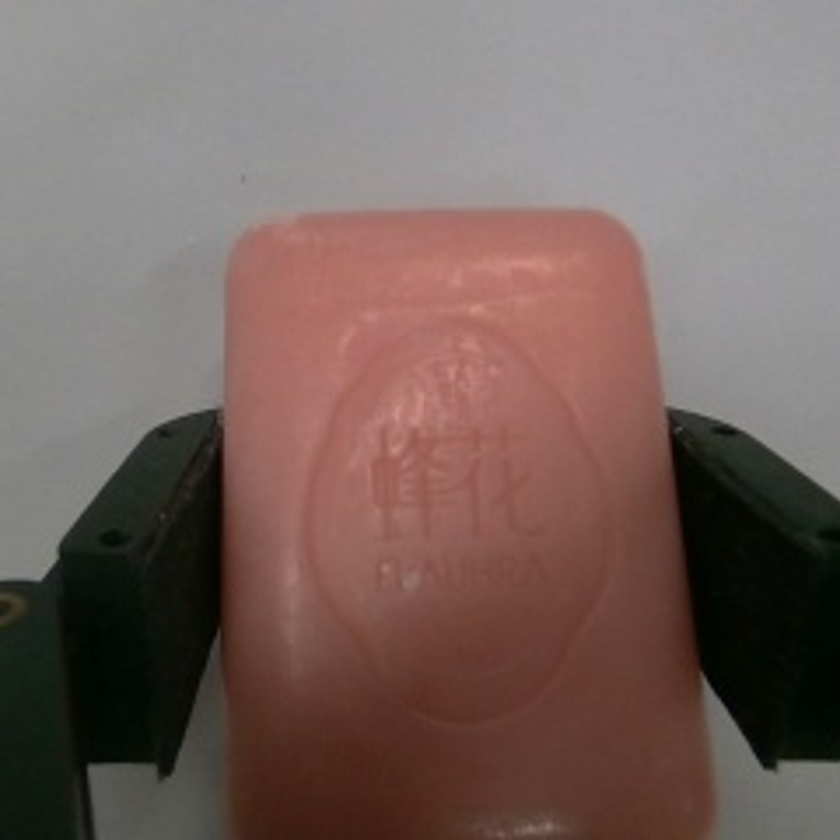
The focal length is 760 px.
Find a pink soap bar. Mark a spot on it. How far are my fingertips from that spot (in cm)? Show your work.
Where the fingertips would meet: pixel (425, 470), depth ≈ 11.4 cm
Pink soap bar: pixel (460, 638), depth ≈ 7.0 cm
Forward = object depth - fingertip depth = 7.0 - 11.4 = -4.4 cm
Right of the fingertips ≈ 0.0 cm
Down from the fingertips ≈ 1.3 cm
Straight-line distance = √(forward² + right² + down²) = √((-4.4)² + 0.0² + 1.3²) = 4.6 cm
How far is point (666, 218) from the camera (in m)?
0.123
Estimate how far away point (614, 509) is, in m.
0.074
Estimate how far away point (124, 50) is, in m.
0.130
